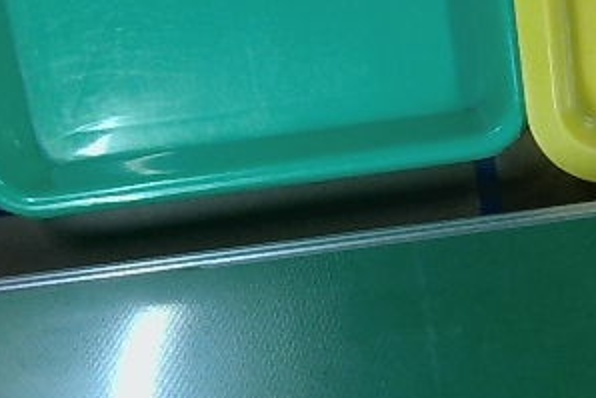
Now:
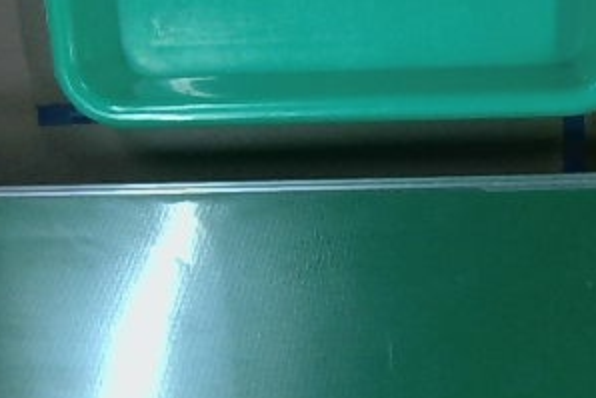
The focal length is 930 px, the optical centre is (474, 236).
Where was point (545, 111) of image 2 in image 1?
[452, 157]
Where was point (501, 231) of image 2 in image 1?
[417, 281]
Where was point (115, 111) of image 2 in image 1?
[33, 202]
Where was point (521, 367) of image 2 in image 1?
out of view
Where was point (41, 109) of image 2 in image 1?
out of view
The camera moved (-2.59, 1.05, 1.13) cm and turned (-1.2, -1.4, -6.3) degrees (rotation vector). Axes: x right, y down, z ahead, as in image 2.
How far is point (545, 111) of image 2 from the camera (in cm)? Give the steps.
Match in image 1: (452, 157)
Lens distortion: small
Corrected for the turn = (452, 157) rotated by (1.2, 1.4, 6.3) degrees = (485, 137)
Shift in x = 485 - 545 = -60 px
Pixels from centre = 485 - 474 = 11 px
Depth = (focal length × move right - pixels from centre × move ahead) / shift = (930 × (-2.59) - 11 × 1.13) / (-60) = (-2408.7 - 12.43) / (-60) = -2421.13 / (-60) = 40.4 cm
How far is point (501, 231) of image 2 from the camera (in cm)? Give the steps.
Match in image 1: (417, 281)
Lens distortion: small
Corrected for the turn = (417, 281) rotated by (1.2, 1.4, 6.3) degrees = (436, 256)
Shift in x = 436 - 501 = -65 px
Pixels from centre = 436 - 474 = -38 px
Depth = (focal length × move right - pixels from centre × move ahead) / shift = (930 × (-2.59) - (-38) × 1.13) / (-65) = (-2408.7 - (-42.94)) / (-65) = -2365.76 / (-65) = 36.4 cm
